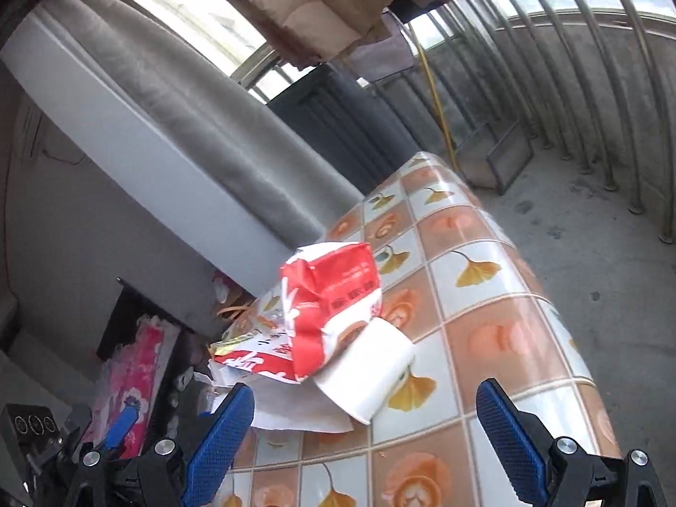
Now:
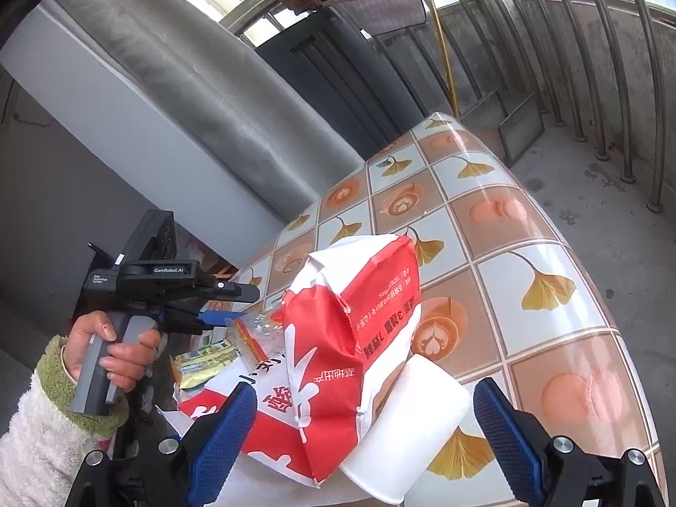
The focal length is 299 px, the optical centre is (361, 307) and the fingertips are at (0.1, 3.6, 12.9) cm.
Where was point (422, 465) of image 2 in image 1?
[381, 399]
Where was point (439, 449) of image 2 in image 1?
[396, 389]
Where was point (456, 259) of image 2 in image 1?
[416, 262]
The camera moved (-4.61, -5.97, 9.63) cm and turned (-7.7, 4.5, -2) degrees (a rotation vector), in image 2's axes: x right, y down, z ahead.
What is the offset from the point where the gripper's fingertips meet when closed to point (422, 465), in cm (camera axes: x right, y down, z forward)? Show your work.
Match in image 1: (381, 399)
Lens distortion: too large to triangulate
Estimated depth ≈ 16.4 cm
Right of the camera ≈ 3.8 cm
Down from the camera ≈ 9.8 cm
Offset = (right, down, depth) − fingertips = (3.8, 9.8, 16.4) − (0.1, 3.6, 12.9) = (3.7, 6.2, 3.5) cm
Would the fingertips close on that exact spot? no
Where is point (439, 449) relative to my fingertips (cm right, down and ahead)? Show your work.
Match in image 1: (396, 389)
Lens distortion: too large to triangulate
Estimated depth ≈ 17.4 cm
Right of the camera ≈ 5.1 cm
Down from the camera ≈ 9.2 cm
Offset = (right, down, depth) − fingertips = (5.1, 9.2, 17.4) − (0.1, 3.6, 12.9) = (5.0, 5.6, 4.5) cm
Would the fingertips close on that exact spot? no
